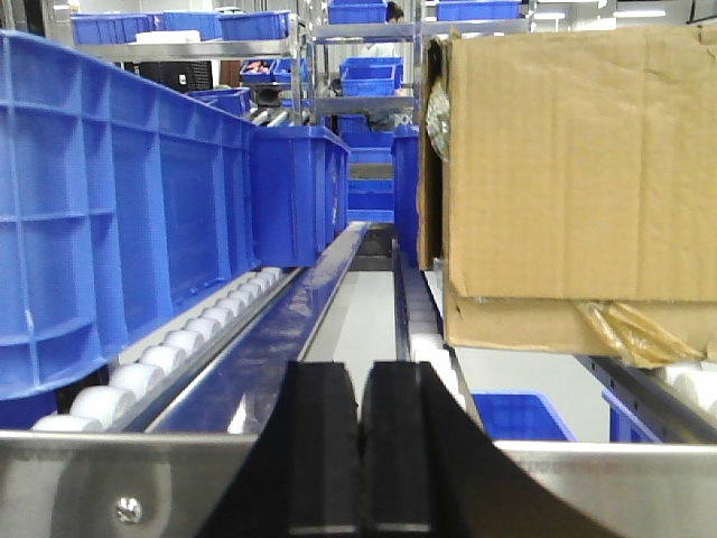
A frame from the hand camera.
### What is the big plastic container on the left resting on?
A row of rollers

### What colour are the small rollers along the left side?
White

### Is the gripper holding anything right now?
No, the gripper does not appear to be holding anything.

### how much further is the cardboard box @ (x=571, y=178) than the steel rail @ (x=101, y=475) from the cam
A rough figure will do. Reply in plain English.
Depth-wise, the cardboard box @ (x=571, y=178) exceeds the steel rail @ (x=101, y=475) by 0.12 meters.

